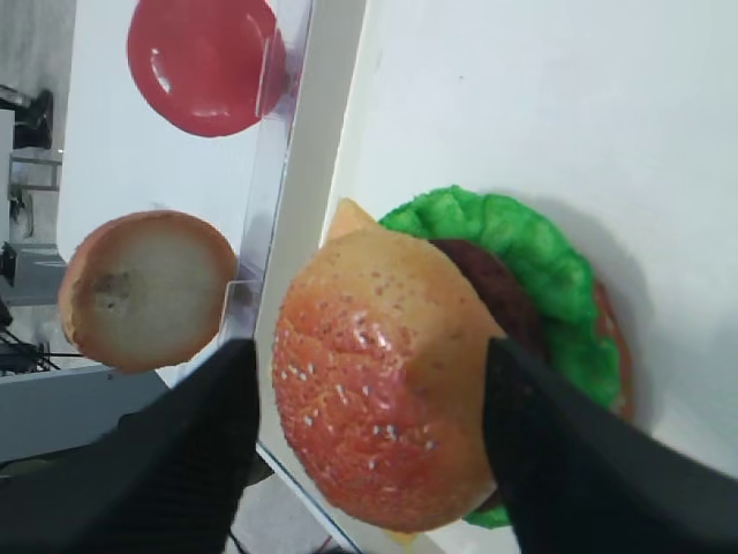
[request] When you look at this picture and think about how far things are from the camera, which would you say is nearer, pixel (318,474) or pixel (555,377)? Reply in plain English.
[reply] Pixel (555,377), I think.
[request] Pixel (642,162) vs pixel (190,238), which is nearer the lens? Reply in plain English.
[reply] Pixel (642,162) is in front.
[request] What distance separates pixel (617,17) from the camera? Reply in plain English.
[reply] Roughly 18.2 centimeters from the viewpoint.
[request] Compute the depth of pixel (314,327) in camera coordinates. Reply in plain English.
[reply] That's 16.6 centimeters.
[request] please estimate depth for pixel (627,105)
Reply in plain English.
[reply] 18.0 centimeters, roughly.
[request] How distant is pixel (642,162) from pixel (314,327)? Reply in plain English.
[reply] I'd say 11.4 centimeters.
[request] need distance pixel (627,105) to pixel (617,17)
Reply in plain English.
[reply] About 2.9 centimeters apart.
